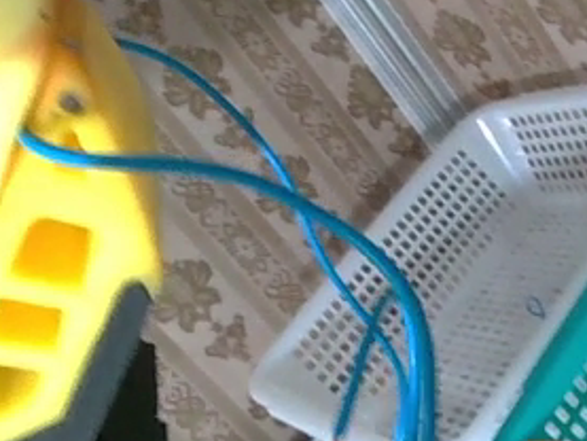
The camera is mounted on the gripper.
1. Is it the white basket near (509, 227) or pixel (92, 323) that's farther from the camera?
white basket near (509, 227)
2. what depth is pixel (450, 24) at
Use centimeters. Round it.
78
3. Range to pixel (509, 272) (centimeters)? Round it.
72
4. Calculate the distance from the white basket near (509, 227) to pixel (92, 323). Use centimeters. Round it.
69
5. Estimate the camera's range to pixel (200, 206). Use centimeters. Round it.
77
6. Depth reading at pixel (460, 185) (centimeters)? Round it.
75
